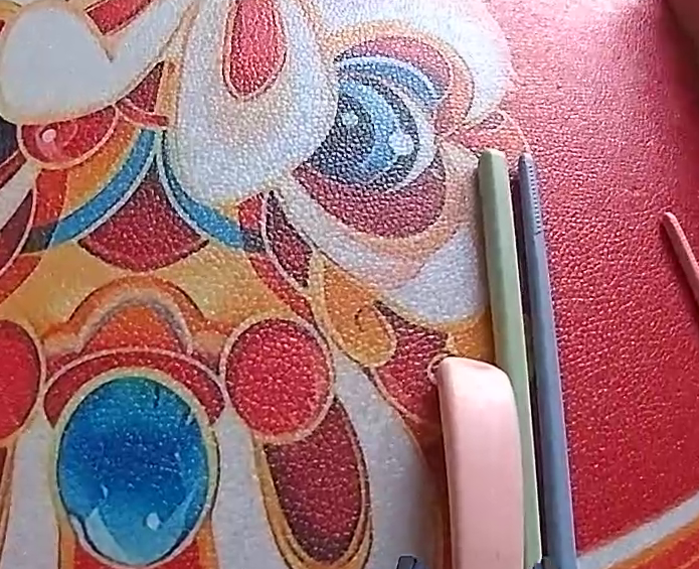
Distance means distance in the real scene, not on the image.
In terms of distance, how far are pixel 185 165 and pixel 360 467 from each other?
0.086m

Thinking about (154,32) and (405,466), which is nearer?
(405,466)

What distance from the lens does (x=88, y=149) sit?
0.485 feet

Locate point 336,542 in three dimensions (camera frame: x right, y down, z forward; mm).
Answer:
(-4, 53, 121)

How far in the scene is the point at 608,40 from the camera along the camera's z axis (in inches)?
9.03

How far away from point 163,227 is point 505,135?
105mm

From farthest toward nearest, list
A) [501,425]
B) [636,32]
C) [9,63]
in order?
[636,32]
[9,63]
[501,425]

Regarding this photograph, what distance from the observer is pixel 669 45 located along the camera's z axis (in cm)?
24.5

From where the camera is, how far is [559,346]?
6.15 inches

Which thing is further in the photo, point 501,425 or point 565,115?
point 565,115

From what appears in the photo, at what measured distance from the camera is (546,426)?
5.51 inches

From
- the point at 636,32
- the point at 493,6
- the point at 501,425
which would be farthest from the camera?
the point at 636,32

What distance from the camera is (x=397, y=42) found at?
19.1 centimetres

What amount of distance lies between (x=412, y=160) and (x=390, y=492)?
0.090m

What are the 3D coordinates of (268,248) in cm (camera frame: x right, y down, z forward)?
(-2.0, -0.9, 14.8)

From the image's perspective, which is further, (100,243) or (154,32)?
(154,32)

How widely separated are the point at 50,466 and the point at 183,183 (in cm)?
7.3

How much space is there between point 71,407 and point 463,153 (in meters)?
0.123

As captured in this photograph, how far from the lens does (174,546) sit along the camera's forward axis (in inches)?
4.47

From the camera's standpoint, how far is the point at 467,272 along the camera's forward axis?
0.159m

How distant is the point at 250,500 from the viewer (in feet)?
0.398

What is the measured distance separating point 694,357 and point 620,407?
3.8 centimetres

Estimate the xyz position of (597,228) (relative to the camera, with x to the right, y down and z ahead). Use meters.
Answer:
(0.075, -0.019, 0.179)
